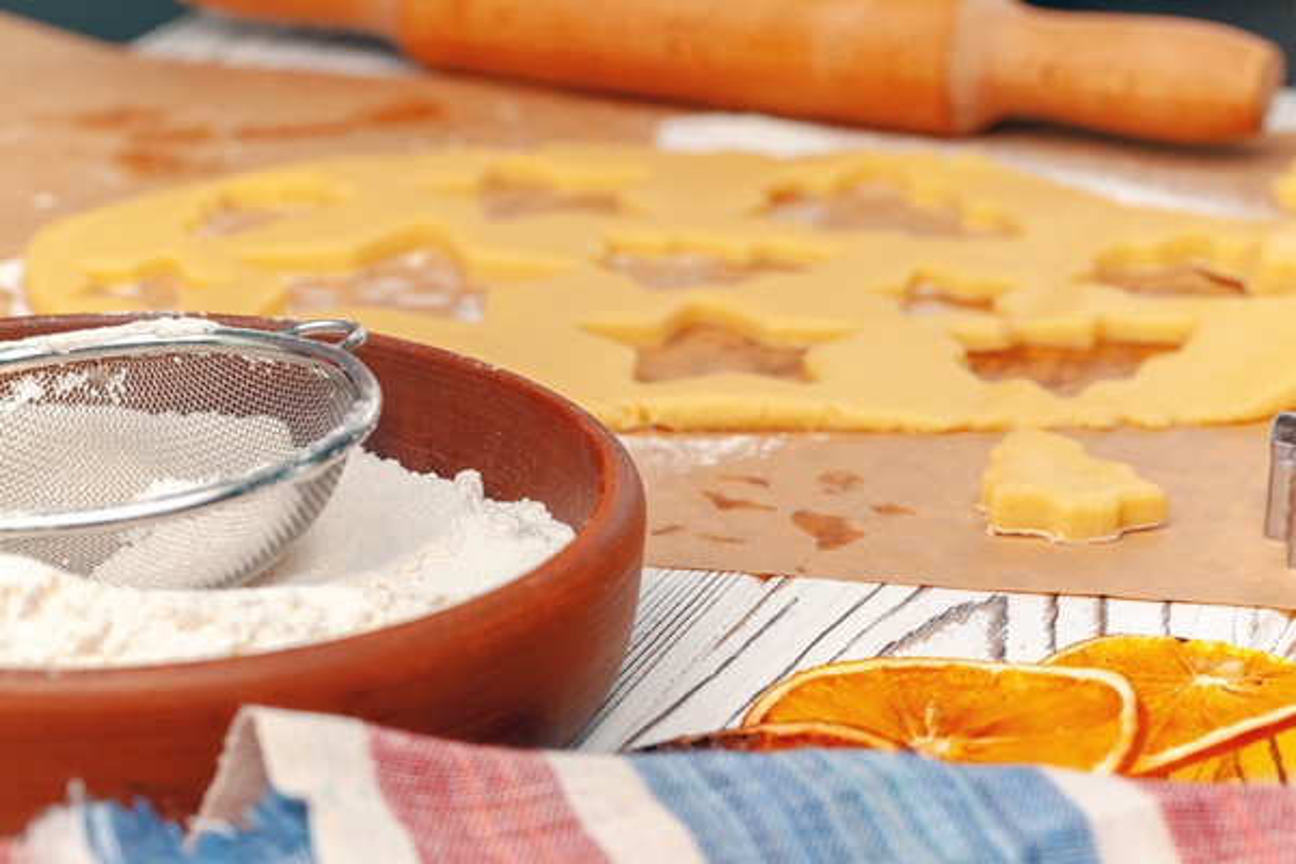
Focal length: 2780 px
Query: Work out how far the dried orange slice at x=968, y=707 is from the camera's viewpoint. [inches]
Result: 18.9
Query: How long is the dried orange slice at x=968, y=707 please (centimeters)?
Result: 6.5
